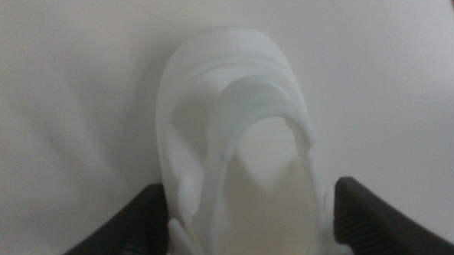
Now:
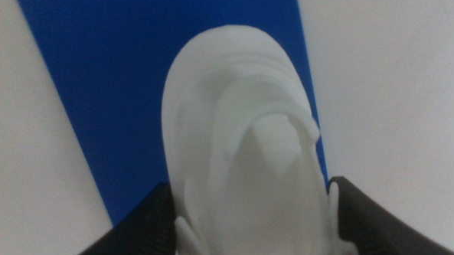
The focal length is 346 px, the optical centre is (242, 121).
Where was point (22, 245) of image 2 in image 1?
out of view
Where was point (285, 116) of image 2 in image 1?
moved
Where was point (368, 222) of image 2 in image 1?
on the gripper
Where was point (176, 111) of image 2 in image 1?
moved
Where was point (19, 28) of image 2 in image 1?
out of view
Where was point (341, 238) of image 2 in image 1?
on the gripper
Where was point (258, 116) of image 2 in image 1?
moved
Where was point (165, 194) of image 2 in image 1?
on the gripper
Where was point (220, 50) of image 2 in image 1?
moved
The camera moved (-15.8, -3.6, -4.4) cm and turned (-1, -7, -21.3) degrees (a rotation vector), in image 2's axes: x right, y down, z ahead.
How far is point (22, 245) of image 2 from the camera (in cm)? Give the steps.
Match in image 1: out of view, so can't triangulate
Depth: about 17.7 cm
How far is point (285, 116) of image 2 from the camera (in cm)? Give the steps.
Match in image 1: it moved, so can't triangulate
Depth: about 14.0 cm
